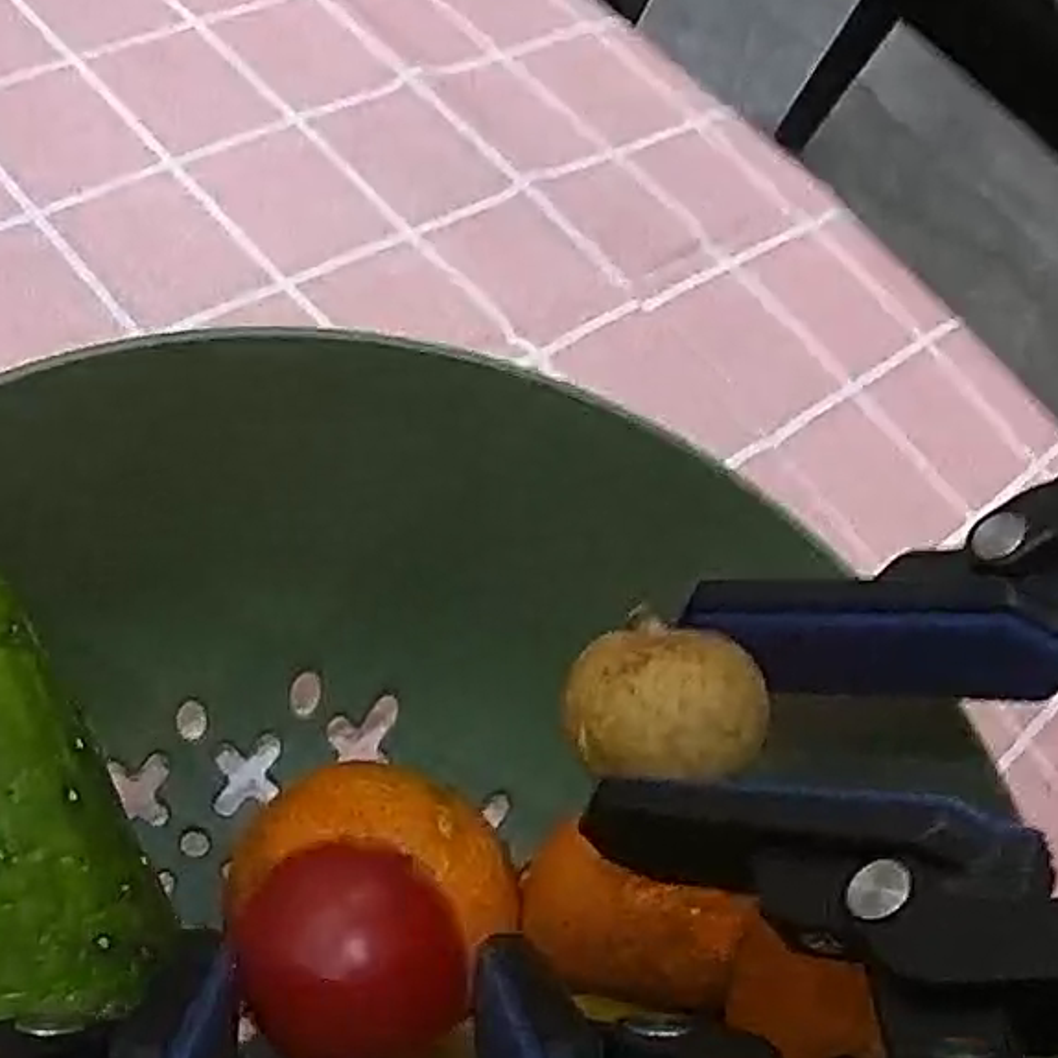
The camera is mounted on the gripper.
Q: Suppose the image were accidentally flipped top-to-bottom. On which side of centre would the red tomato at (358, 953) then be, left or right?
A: Left.
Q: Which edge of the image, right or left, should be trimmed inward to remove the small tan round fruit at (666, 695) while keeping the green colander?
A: Right.
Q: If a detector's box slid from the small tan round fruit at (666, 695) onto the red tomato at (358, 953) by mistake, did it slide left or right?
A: Left.
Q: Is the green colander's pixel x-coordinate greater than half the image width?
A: No.
